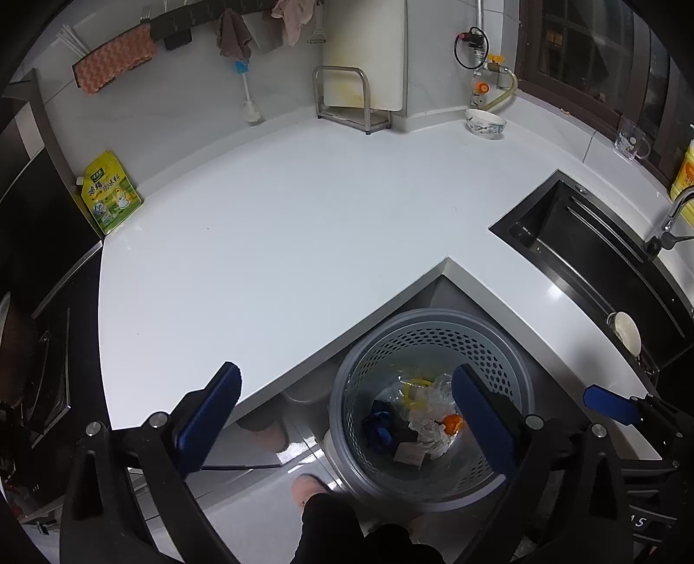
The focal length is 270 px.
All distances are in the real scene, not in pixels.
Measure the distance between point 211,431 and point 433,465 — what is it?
492mm

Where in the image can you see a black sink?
(599,260)

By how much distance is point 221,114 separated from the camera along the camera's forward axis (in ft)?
1.618

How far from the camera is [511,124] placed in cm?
56.3

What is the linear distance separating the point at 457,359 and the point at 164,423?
43.1 centimetres

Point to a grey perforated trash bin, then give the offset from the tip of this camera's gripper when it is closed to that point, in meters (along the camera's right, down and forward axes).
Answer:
(434,334), offset (0.131, 0.031, 0.252)

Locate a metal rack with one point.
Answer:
(366,103)

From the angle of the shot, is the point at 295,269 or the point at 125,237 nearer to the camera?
the point at 295,269

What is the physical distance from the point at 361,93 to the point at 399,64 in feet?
0.413

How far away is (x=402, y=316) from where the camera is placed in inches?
13.50

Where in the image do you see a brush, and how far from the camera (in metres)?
(249, 105), 0.512 metres

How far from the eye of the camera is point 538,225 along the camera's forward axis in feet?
1.714

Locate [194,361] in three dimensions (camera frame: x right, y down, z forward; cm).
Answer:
(-16.9, 7.8, 25.4)

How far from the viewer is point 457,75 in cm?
50.7

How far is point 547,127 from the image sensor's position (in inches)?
18.55

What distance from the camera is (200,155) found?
0.528 m

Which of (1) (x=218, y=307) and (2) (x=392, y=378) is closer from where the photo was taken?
(1) (x=218, y=307)

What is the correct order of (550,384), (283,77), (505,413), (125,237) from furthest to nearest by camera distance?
(283,77) > (125,237) > (550,384) > (505,413)

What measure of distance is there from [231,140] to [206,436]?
27.43 inches

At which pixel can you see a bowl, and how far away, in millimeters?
(485,123), 501 millimeters

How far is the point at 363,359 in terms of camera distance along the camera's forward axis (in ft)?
1.120

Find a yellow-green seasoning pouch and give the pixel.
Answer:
[111,192]

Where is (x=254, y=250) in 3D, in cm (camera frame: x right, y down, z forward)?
(-12.6, -5.4, 34.4)
